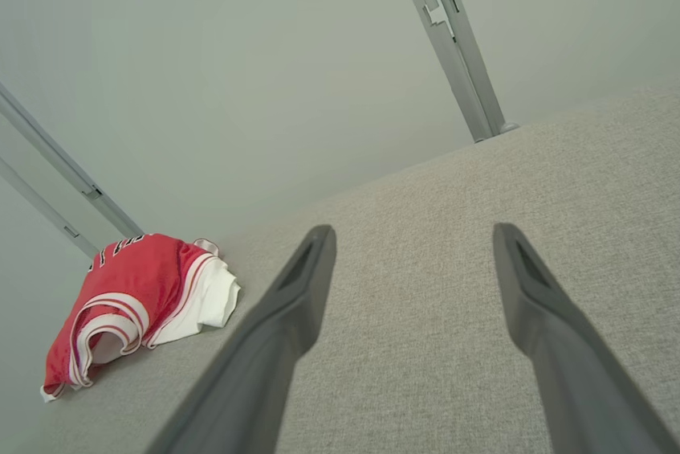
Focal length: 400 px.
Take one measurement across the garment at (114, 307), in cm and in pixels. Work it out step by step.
Physical size ≈ 23.0 cm
Edge pixels: (57, 334), (221, 260)
Size in pixels = √((221 − 57)² + (334 − 260)²) = 180 px
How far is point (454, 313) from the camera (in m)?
0.269
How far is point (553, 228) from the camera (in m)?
0.288
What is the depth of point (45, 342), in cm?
88.1
